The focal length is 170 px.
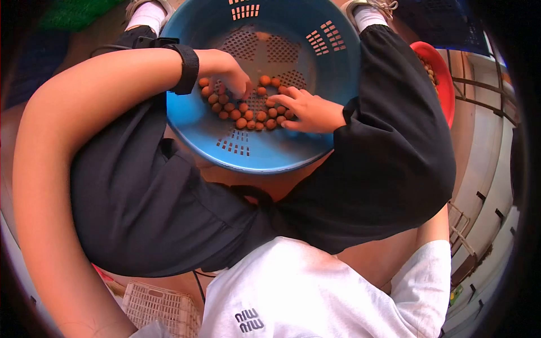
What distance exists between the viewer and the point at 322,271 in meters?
0.200

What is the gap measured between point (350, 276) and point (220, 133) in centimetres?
34.4

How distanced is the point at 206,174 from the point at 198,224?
0.950 ft

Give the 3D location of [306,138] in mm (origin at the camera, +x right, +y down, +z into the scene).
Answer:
(97, -59, 343)

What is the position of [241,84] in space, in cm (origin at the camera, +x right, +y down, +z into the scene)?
(-2.9, -13.7, 26.2)

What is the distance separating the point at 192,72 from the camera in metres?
0.148

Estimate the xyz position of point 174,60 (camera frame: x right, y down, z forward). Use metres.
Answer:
(-0.082, -0.103, 0.128)

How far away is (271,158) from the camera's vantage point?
0.320 meters

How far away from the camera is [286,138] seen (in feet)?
1.192

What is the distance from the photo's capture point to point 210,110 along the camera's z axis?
347 millimetres

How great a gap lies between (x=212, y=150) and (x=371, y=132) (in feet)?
0.792

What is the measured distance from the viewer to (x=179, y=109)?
274 millimetres

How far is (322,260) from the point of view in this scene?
225 millimetres

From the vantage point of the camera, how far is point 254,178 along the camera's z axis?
18.25 inches

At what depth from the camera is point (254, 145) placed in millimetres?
349
